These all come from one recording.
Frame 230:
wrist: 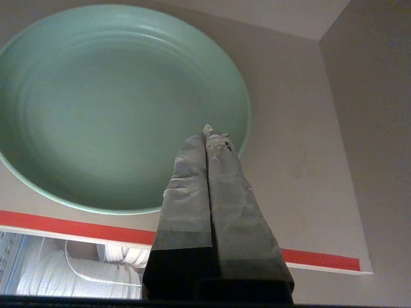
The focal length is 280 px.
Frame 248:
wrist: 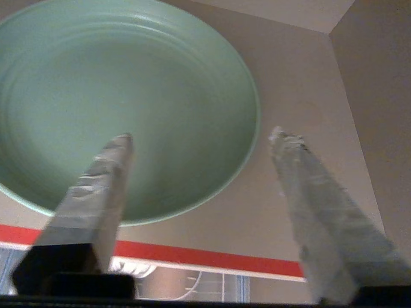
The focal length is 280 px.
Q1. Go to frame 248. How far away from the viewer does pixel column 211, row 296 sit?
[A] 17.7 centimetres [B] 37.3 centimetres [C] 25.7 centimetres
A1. [B] 37.3 centimetres

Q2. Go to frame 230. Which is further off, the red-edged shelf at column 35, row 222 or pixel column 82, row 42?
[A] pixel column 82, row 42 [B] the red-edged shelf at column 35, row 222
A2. [A] pixel column 82, row 42

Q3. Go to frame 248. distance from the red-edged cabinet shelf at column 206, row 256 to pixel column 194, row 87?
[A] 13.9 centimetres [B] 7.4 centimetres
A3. [A] 13.9 centimetres

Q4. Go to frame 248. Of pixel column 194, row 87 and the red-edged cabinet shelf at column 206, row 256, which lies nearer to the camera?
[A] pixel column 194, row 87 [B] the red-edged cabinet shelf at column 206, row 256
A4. [B] the red-edged cabinet shelf at column 206, row 256

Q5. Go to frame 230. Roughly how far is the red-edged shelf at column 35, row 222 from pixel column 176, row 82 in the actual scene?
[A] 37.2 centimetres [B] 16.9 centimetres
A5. [B] 16.9 centimetres

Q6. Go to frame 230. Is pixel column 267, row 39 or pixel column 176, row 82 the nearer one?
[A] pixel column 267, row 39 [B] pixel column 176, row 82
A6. [B] pixel column 176, row 82

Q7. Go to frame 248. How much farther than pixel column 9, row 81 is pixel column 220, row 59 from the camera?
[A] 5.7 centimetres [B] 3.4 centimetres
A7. [A] 5.7 centimetres

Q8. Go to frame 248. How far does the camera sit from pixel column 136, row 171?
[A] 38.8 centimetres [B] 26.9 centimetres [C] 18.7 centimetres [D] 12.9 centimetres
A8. [C] 18.7 centimetres

